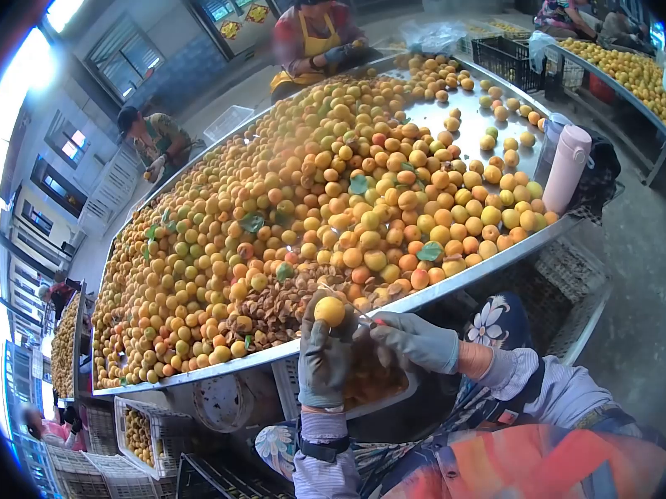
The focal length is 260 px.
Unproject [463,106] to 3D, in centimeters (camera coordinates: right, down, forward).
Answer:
(42.2, -48.4, 67.1)

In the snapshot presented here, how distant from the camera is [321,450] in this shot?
0.262 metres

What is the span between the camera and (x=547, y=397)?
7.85 inches

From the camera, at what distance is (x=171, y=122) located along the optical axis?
3.949 feet

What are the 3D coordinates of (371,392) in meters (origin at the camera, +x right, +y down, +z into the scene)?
(0.103, 0.400, 0.632)

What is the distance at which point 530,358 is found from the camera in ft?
0.770

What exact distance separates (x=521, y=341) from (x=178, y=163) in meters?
1.868

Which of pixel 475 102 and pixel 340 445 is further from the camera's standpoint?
pixel 475 102

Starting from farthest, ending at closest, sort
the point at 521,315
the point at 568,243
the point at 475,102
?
the point at 475,102, the point at 568,243, the point at 521,315

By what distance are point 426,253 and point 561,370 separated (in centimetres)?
31.9

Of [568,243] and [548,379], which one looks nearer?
[548,379]

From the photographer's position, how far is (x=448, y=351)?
256 mm

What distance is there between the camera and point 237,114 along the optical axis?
71.10 inches

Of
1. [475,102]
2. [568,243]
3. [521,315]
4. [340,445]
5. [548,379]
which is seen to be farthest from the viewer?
[475,102]

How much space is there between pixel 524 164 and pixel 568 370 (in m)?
0.540

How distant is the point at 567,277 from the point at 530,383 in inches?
23.52

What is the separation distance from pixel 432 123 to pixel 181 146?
4.782 feet

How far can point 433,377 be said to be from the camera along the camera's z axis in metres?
0.653

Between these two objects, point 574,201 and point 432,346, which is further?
point 574,201

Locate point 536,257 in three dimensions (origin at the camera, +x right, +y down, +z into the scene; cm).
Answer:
(70.4, 2.1, 68.0)

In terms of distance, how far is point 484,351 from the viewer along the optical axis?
0.258 meters

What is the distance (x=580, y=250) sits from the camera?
0.452 m

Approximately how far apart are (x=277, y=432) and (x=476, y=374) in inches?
14.87
